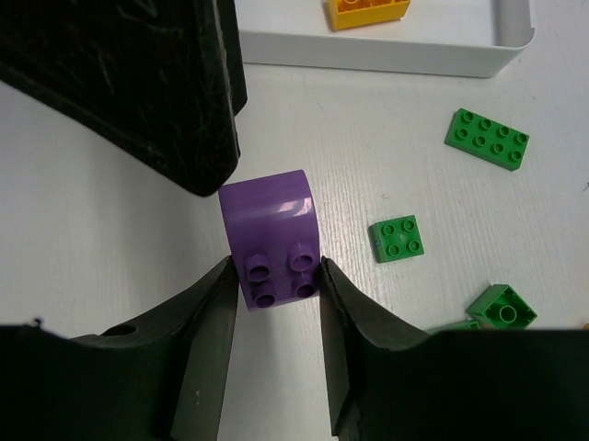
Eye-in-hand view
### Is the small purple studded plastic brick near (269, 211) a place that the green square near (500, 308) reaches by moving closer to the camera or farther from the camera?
closer

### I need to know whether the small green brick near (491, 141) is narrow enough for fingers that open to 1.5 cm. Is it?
nope

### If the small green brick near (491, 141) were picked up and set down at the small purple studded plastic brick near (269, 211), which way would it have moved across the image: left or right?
left

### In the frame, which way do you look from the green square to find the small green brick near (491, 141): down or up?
up

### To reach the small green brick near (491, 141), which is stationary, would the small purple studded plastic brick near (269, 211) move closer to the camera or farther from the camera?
farther

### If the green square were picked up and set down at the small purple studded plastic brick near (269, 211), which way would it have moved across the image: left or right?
left

